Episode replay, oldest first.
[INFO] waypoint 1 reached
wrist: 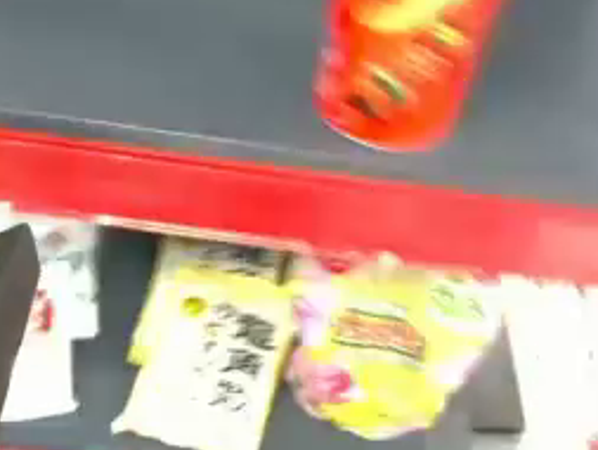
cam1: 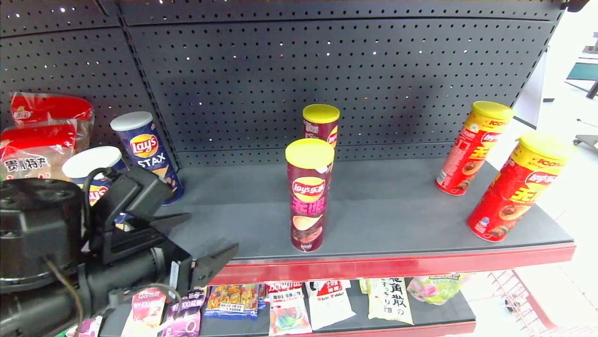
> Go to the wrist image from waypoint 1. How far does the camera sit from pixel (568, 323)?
The camera is 1410 mm from pixel (568, 323).
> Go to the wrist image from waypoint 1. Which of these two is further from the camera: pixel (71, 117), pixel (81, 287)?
Pixel (81, 287), it's more distant.
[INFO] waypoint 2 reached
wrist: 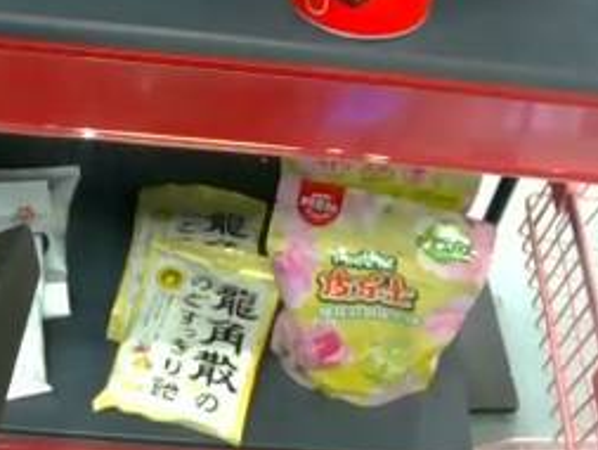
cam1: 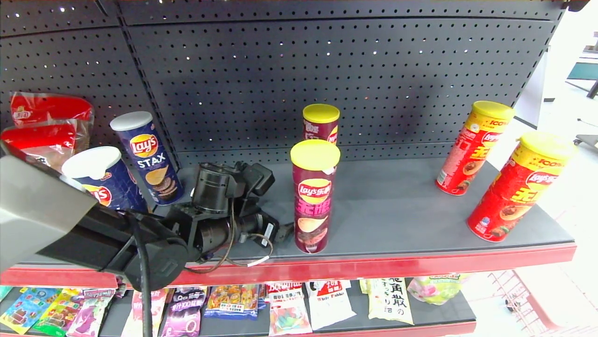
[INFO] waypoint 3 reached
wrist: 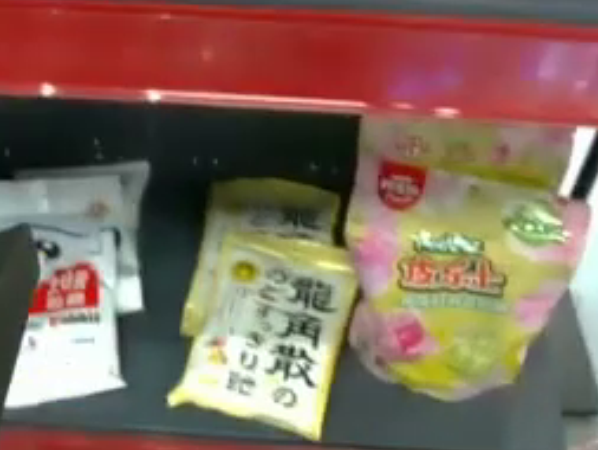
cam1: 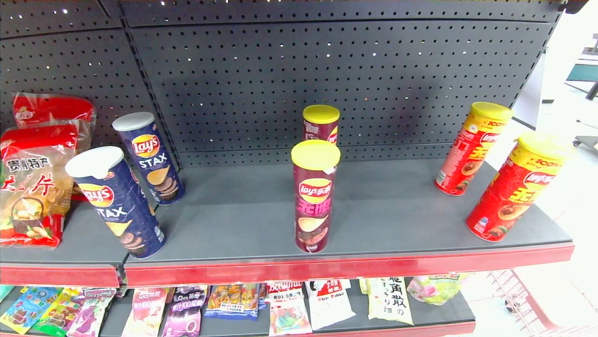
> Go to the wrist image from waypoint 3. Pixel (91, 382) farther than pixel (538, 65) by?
Approximately 324 mm.
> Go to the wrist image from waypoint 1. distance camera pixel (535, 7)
456 mm from the camera.
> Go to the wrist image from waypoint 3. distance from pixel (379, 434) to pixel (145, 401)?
I get 200 mm.
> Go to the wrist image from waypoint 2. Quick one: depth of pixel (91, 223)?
Looks like 780 mm.
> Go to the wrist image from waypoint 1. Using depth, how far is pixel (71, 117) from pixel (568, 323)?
Roughly 1229 mm in a straight line.
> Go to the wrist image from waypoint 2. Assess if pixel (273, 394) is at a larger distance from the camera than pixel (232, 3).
Yes
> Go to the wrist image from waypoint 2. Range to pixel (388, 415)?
Roughly 686 mm.
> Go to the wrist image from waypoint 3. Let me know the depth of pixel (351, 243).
It's 599 mm away.
